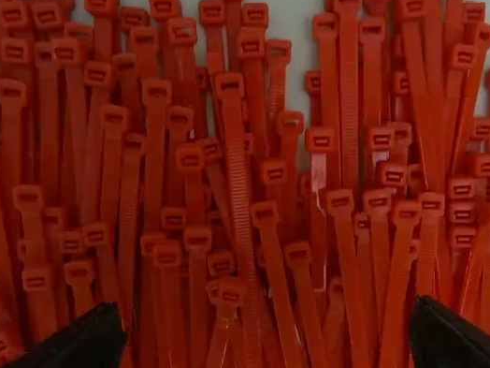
Please report the left/right offset of the strap at column 340, row 200 from the gripper. Report lengths in meters.
Right 0.026 m.
Report the distance the strap at column 340, row 200 lies ahead of the fingertips along the gripper's heading. Report lengths in meters.
0.042 m.
